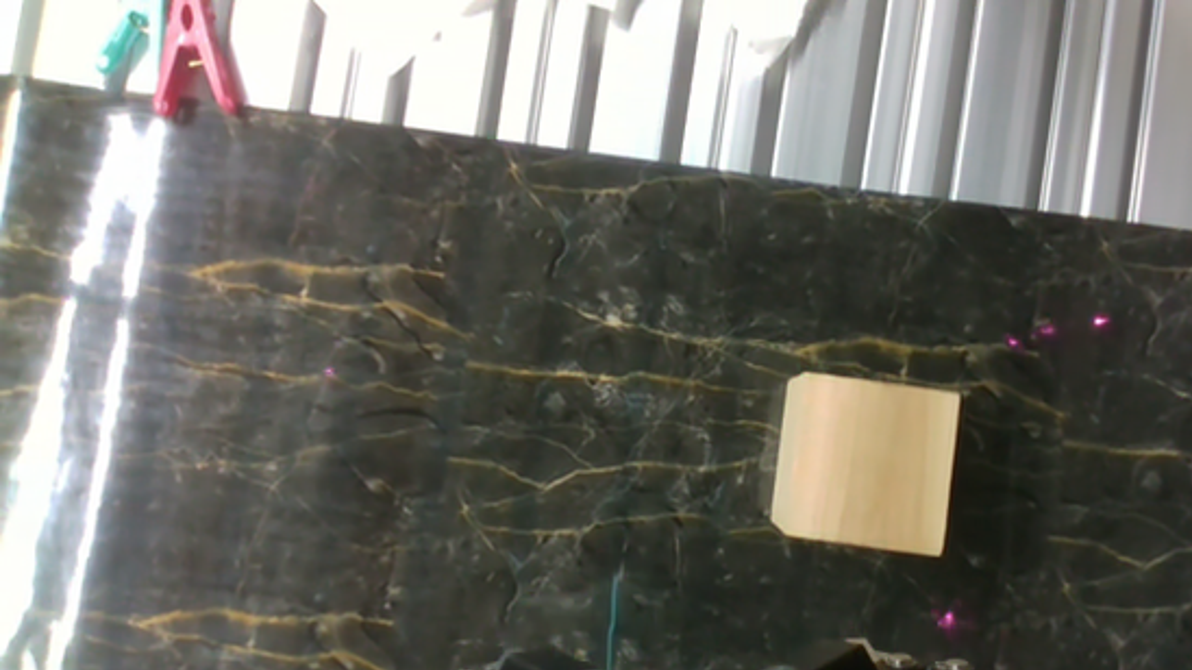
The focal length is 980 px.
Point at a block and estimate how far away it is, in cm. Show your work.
Position in the image: (866, 462)
Endpoints: (854, 545), (876, 381)
Apparent size = sqrt((876 - 854)**2 + (545 - 381)**2) = 165 px
Physical size ~ 6.1 cm
Depth = focal length * physical size / apparent size = 980 * 6.1 / 165 = 36.2 cm
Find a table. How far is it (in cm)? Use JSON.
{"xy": [390, 373], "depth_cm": 41.7}
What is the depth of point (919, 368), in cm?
42.4
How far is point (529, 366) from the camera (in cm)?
41.9
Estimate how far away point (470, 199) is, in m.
0.42
